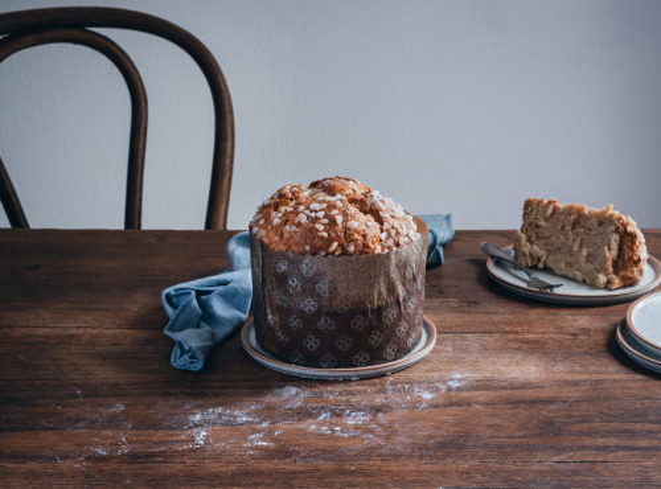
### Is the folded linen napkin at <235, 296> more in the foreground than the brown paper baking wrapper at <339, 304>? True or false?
False

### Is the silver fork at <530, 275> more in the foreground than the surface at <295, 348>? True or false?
False

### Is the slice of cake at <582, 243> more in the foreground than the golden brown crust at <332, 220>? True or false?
False

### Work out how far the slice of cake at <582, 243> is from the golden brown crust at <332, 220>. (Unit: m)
Approximately 0.366 m

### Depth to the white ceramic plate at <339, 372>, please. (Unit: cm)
Approximately 91.1 cm

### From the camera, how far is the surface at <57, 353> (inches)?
Approximately 38.5 in

